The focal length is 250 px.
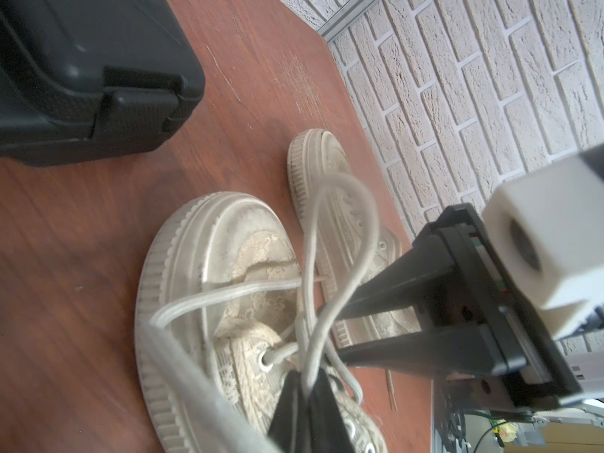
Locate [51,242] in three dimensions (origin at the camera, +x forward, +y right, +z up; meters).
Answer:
(0.113, -0.109, -0.007)

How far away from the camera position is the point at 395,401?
311mm

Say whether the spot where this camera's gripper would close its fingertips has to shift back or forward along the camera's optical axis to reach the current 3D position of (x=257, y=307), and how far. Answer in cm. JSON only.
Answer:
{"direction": "forward", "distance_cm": 3.7}

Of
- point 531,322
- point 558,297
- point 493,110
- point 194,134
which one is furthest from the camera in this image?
point 493,110

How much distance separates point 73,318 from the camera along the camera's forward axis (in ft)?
0.359

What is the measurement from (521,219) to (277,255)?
4.54 inches

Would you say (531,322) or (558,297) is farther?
(531,322)

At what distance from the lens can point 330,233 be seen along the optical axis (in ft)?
0.837

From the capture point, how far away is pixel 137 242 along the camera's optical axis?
14.0cm

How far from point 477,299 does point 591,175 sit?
0.223 ft

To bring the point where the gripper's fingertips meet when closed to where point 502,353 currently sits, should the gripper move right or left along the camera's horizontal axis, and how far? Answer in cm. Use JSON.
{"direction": "right", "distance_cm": 8.8}

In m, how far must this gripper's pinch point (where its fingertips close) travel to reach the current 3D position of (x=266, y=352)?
0.034

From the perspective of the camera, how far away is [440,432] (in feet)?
1.311

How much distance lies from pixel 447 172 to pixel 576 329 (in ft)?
1.966

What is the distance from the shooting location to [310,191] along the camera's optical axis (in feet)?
0.850

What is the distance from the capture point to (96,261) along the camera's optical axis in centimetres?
12.3

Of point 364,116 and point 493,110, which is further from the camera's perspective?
point 364,116

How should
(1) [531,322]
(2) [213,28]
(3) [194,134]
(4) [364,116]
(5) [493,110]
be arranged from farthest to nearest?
(4) [364,116]
(5) [493,110]
(2) [213,28]
(3) [194,134]
(1) [531,322]

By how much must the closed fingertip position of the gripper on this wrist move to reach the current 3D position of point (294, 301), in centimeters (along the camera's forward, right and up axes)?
(5.9, -0.7, 1.1)

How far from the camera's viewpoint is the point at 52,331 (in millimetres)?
103

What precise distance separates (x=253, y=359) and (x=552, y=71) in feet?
2.432

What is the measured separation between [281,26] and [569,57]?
0.559 metres

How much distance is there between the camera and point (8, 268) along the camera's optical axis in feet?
0.330

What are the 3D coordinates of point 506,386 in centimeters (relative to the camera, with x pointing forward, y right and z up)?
(12.2, 10.2, -7.5)

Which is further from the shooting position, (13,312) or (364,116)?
(364,116)

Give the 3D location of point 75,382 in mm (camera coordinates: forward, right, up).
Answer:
(103, -92, -59)

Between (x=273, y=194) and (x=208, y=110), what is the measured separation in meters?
0.087
